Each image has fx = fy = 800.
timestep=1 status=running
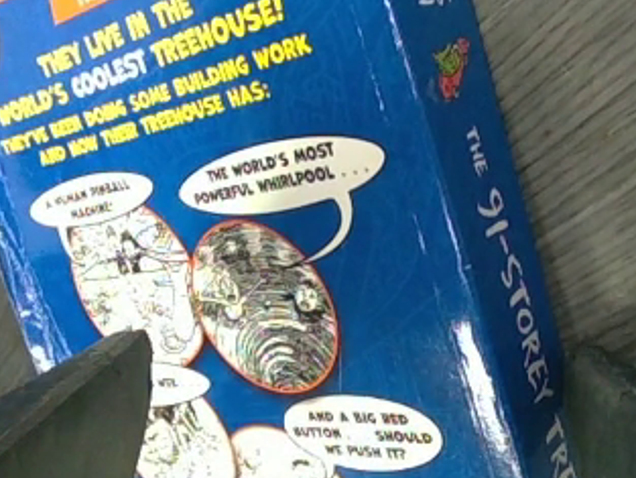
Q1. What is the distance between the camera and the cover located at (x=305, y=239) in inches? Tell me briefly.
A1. Estimated at 5.6 in.

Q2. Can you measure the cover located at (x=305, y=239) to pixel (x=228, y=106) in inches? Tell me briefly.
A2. That's roughly 1.0 in.

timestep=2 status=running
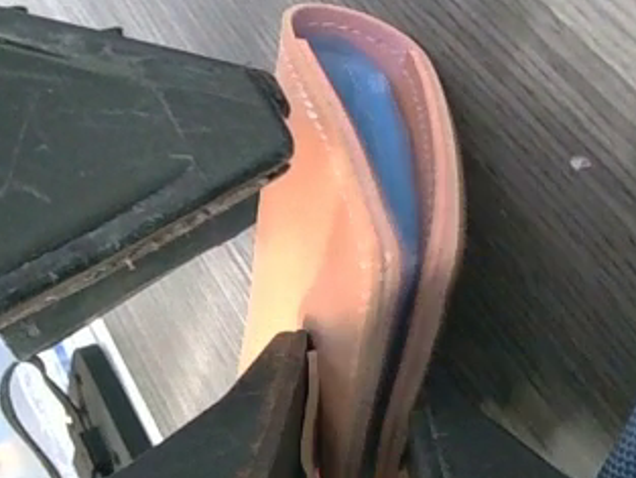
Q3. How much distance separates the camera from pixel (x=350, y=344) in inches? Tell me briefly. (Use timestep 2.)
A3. About 4.4 in.

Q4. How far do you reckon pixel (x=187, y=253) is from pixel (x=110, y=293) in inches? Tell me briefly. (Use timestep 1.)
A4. That's roughly 1.2 in.

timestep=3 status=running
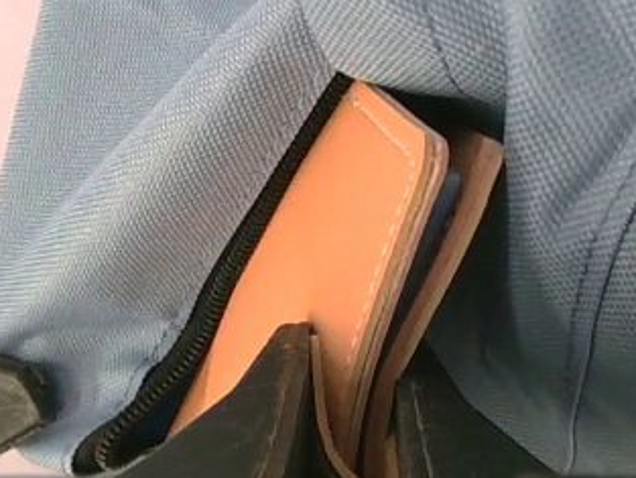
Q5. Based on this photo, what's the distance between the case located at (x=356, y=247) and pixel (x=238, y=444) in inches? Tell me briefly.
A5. Around 1.6 in.

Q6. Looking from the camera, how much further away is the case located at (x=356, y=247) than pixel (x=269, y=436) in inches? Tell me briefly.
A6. The case located at (x=356, y=247) is 1.1 in farther back.

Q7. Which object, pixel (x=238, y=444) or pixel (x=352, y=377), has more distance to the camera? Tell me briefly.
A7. I think pixel (x=352, y=377).

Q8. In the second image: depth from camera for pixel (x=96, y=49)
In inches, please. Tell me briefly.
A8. 3.8 in, roughly.

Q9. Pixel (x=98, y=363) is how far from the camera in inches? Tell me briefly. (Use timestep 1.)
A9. The camera is 5.0 in from pixel (x=98, y=363).

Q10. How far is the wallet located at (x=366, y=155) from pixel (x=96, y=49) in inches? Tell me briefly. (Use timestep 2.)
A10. 1.6 in or so.

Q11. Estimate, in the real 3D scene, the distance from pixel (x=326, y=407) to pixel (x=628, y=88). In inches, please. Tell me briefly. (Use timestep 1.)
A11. I'd say 3.2 in.

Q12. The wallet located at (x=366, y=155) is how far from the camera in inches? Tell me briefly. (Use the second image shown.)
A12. Depth: 4.6 in.

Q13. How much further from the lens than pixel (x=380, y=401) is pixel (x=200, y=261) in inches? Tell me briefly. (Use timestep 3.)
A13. Around 2.0 in deeper.

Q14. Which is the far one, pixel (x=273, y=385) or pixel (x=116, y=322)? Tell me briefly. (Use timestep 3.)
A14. Pixel (x=116, y=322) is the more distant one.

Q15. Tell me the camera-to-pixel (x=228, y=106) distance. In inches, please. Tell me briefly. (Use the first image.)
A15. The depth is 5.5 in.

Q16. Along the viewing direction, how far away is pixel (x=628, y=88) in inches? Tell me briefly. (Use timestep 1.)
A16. Close to 4.8 in.

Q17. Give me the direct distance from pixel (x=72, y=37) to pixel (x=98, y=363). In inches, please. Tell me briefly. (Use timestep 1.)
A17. Straight line: 2.6 in.

